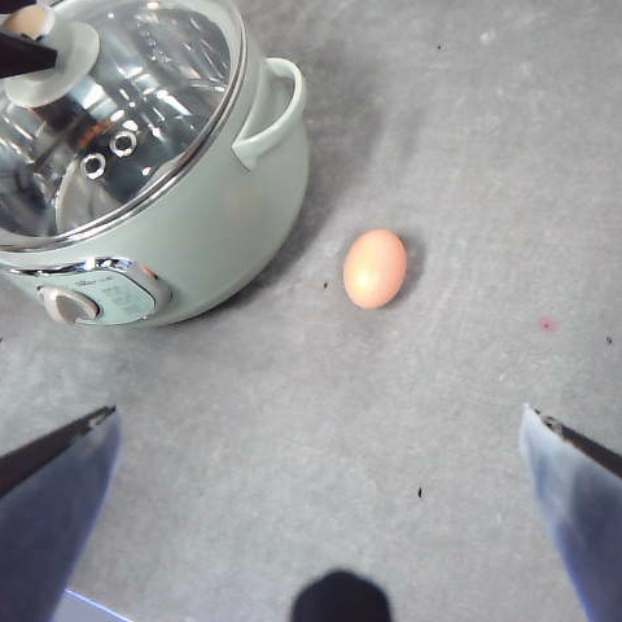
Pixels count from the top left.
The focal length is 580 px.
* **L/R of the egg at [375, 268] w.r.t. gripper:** right
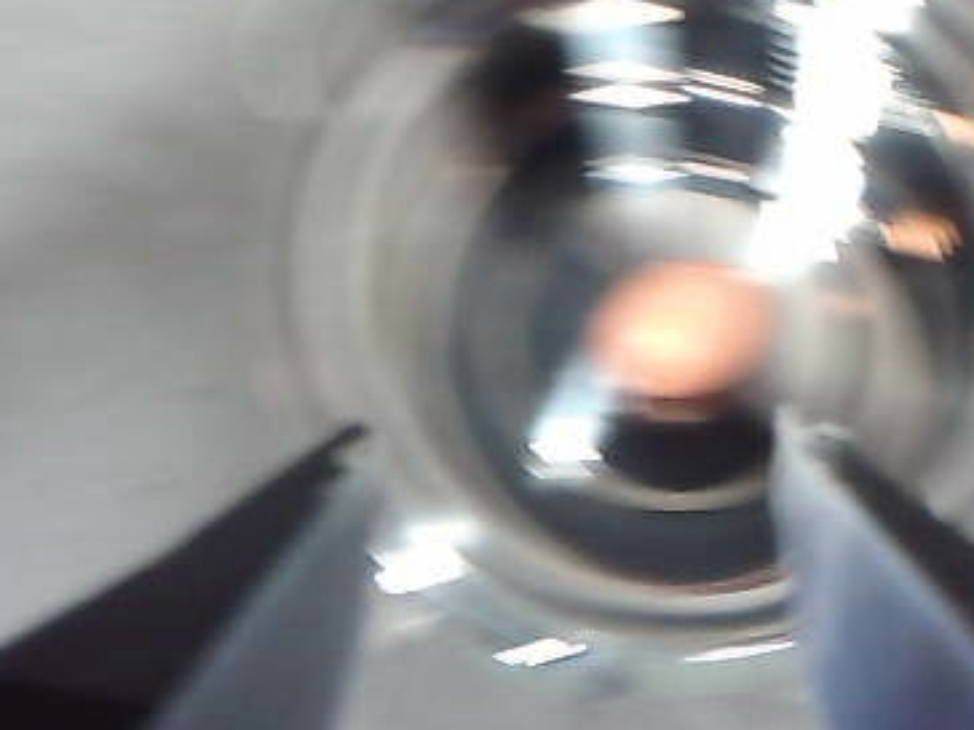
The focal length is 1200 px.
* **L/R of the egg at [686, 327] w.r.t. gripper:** right
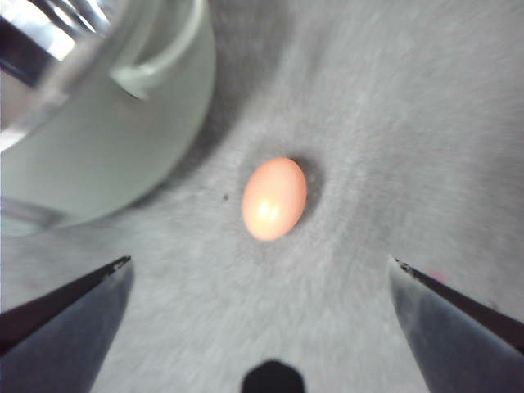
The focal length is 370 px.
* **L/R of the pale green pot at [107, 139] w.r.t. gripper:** left
